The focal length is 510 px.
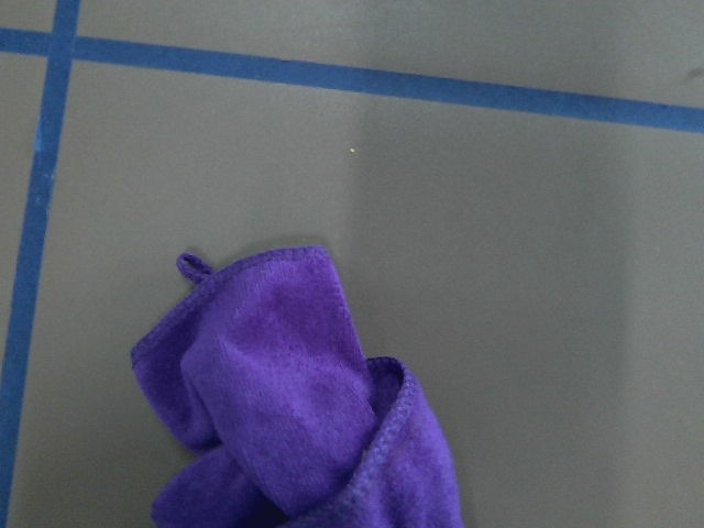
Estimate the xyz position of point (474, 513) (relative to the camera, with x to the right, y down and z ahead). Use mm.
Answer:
(49, 101, 205)

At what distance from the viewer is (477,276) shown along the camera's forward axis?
207mm

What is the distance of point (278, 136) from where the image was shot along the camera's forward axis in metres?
0.208

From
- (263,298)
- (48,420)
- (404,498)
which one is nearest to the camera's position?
(404,498)

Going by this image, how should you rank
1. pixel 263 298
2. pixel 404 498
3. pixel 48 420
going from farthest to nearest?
pixel 48 420, pixel 263 298, pixel 404 498

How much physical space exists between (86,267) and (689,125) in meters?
0.254

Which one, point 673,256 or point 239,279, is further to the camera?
point 673,256

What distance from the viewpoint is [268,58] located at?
0.684 feet

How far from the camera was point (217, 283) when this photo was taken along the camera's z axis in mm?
187

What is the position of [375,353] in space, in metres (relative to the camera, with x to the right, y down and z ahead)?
(0.009, 0.037, 0.206)

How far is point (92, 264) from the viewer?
0.674ft

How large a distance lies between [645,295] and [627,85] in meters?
0.087

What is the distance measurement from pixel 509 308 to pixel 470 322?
17 mm

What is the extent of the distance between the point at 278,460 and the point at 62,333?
11.3 cm

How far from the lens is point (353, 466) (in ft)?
0.506

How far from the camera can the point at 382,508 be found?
0.153m

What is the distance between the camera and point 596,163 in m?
0.209

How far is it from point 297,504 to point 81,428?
10.7 centimetres

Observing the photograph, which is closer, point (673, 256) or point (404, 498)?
point (404, 498)

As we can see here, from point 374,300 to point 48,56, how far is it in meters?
0.167

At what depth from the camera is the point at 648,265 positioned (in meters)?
0.208

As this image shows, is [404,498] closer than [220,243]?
Yes

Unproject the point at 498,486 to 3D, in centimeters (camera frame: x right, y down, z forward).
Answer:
(5.9, 9.1, 20.5)
